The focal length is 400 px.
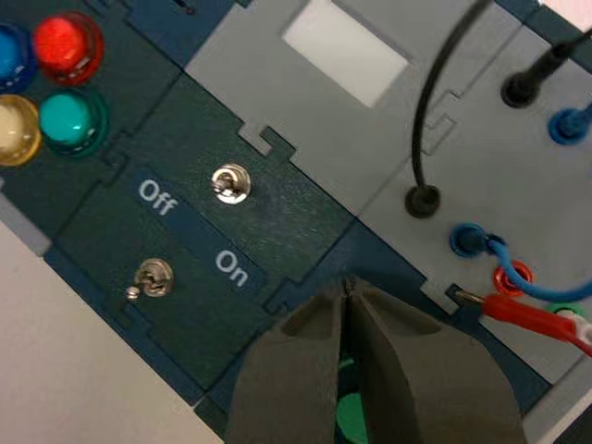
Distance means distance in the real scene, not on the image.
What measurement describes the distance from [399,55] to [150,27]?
0.108 meters

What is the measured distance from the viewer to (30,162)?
0.188 m

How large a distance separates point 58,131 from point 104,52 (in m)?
0.041

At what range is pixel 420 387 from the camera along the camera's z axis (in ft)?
0.229

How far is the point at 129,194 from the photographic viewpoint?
7.01 inches

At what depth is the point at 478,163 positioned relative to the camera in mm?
148

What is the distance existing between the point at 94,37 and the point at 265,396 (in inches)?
6.94

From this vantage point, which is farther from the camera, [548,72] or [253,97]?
[253,97]

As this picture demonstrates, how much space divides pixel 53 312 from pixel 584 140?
328 millimetres

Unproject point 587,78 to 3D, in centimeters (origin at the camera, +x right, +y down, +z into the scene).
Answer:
(11.0, -5.4, 14.0)

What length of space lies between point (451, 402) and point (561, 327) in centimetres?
6.4

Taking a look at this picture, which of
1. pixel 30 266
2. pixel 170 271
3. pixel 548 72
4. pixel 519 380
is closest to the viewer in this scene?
pixel 548 72

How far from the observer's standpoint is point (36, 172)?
188 mm

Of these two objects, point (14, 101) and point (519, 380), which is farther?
point (14, 101)

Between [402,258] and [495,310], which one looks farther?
[402,258]

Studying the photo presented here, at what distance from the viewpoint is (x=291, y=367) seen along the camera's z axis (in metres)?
0.075

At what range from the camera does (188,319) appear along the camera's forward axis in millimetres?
173

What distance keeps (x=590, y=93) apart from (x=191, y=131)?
159 millimetres

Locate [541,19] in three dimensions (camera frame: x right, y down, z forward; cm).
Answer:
(9.4, -7.7, 14.3)

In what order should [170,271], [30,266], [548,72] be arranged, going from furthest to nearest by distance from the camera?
1. [30,266]
2. [170,271]
3. [548,72]

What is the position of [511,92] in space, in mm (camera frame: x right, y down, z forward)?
(81, -48, 142)

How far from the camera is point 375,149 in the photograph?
0.156 metres

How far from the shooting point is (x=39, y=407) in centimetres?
28.9
